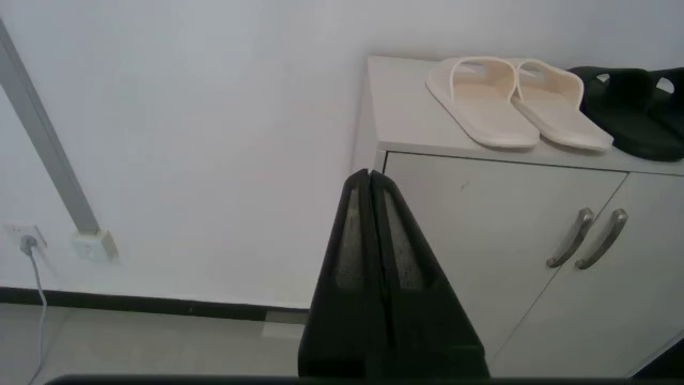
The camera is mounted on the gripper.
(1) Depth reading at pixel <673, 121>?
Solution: 0.368 m
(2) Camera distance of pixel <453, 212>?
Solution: 0.359 m
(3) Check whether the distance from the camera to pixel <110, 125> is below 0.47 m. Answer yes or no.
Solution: No
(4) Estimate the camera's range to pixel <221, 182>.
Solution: 0.661 m
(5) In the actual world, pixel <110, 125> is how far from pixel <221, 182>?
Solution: 0.206 m
